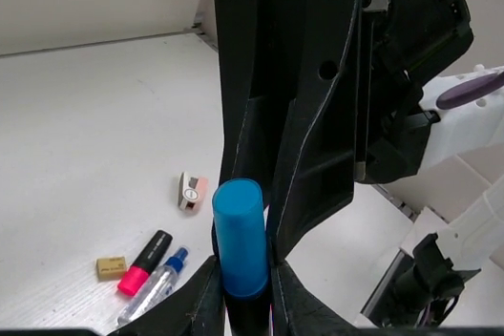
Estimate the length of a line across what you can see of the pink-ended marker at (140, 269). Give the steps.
Physical size ~ 10.0 cm
Edge pixels: (123, 294), (167, 233)
Apparent size = sqrt((167 - 123)**2 + (294 - 233)**2) = 75 px
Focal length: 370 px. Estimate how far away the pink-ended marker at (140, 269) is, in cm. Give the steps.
Distance = focal length * physical size / apparent size = 370 * 10.0 / 75 = 49.3 cm
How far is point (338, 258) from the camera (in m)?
0.641
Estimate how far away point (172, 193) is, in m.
0.577
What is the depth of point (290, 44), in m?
0.159
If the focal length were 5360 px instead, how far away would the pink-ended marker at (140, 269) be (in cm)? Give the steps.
Distance = focal length * physical size / apparent size = 5360 * 10.0 / 75 = 714.7 cm
